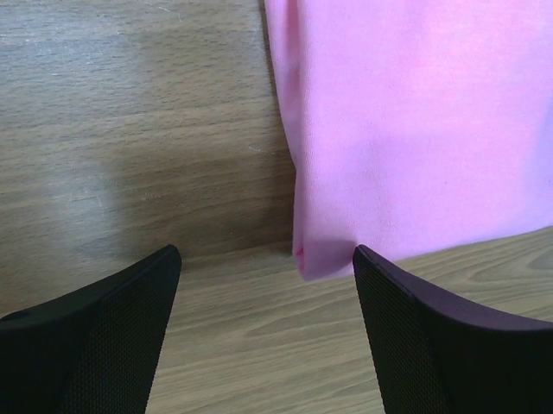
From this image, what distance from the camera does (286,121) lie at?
0.137 m

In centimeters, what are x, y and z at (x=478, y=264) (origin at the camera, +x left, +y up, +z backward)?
(-12.4, -3.3, -20.8)

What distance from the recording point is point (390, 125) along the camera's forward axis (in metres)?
0.140

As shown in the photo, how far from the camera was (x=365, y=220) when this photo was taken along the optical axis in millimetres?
151

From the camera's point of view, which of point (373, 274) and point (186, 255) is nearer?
point (373, 274)

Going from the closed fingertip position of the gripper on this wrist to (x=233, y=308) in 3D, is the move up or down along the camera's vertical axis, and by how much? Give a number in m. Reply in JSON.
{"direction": "down", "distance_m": 0.032}

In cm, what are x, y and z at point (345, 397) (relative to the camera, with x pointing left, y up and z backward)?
(-4.5, -12.7, -22.9)

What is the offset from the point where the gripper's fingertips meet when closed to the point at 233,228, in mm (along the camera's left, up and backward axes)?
(14, 10, -7)

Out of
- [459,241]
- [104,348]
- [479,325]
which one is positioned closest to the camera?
[479,325]

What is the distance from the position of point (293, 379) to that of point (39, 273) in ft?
0.495

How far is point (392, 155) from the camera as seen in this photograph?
0.145 meters

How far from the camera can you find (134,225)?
0.144 meters

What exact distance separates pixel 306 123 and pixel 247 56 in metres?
0.034

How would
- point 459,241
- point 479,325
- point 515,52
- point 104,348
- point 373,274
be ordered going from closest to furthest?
point 479,325
point 104,348
point 373,274
point 515,52
point 459,241

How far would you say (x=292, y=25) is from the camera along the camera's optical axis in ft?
0.397

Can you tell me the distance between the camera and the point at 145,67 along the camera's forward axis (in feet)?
0.399

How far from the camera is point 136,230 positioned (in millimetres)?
145

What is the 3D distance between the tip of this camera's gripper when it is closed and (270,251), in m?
0.018

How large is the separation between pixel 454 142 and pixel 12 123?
17.6 centimetres

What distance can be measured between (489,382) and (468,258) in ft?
0.549

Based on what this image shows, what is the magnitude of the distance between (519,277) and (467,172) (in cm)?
11.6

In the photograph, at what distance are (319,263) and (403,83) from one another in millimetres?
83

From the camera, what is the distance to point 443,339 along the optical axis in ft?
0.225

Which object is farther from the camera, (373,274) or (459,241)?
(459,241)

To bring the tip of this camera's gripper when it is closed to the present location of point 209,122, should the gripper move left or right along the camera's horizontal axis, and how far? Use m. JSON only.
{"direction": "left", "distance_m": 0.021}

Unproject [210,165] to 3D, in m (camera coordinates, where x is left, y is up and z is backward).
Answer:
(0.029, 0.019, -0.142)

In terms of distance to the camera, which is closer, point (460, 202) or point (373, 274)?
point (373, 274)
